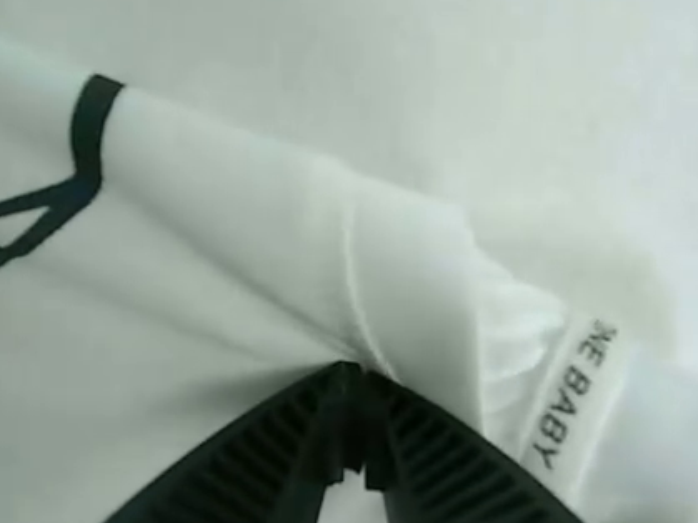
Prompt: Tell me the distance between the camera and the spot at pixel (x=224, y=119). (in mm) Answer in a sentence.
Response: It's about 114 mm away.

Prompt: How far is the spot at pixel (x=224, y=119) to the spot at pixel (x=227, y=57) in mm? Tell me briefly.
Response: Best guess: 9 mm.

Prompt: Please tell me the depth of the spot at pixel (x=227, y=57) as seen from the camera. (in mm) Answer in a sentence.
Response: The camera is 112 mm from the spot at pixel (x=227, y=57).

